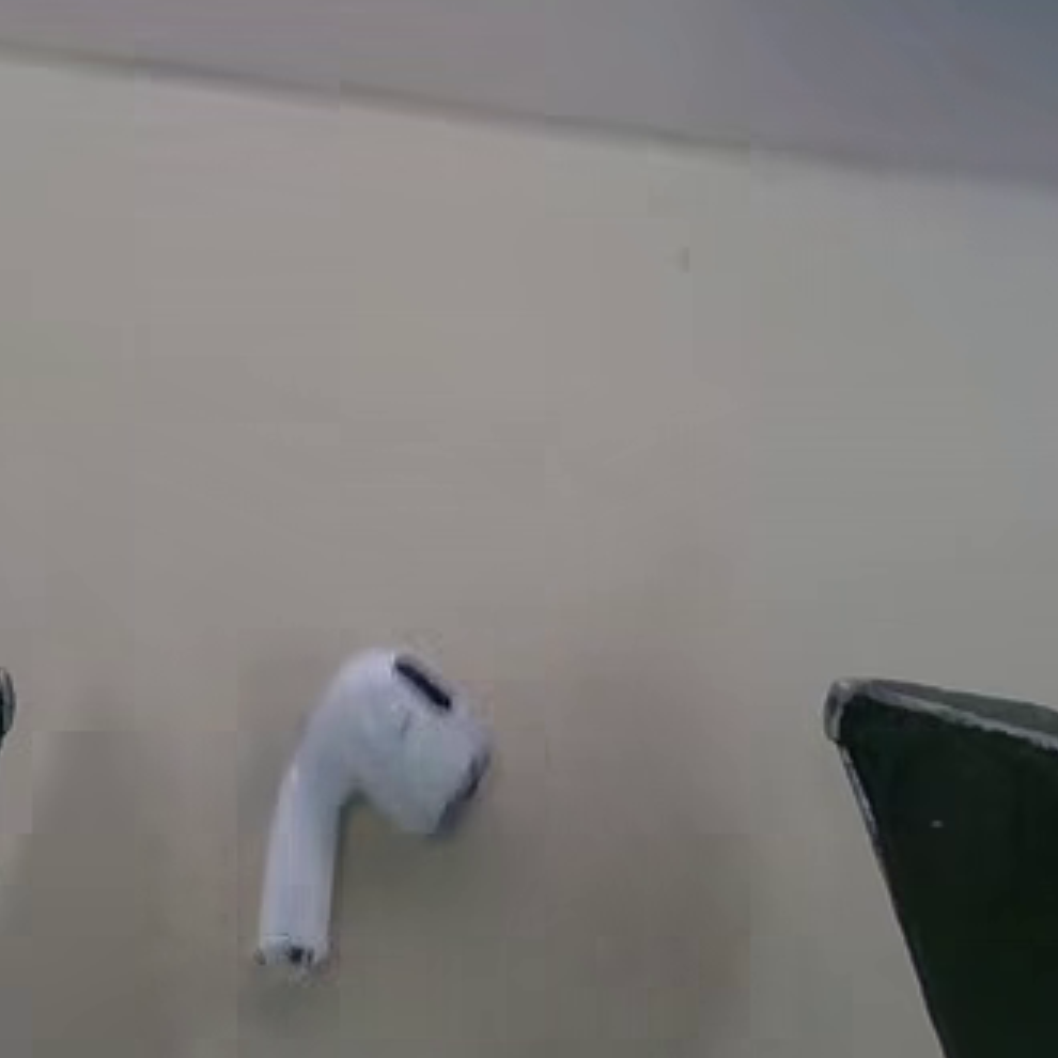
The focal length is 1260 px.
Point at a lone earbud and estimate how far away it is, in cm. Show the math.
Pixel: (370, 787)
Endpoints: (257, 955), (440, 680)
Size in the image = sqrt((440 - 257)**2 + (955 - 680)**2) = 330 px
True size ~ 3.1 cm
Distance from the camera = focal length * true size / size in the image = 1260 * 3.1 / 330 = 11.8 cm
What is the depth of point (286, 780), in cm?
11.7
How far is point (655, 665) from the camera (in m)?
0.12
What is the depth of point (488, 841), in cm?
11.3
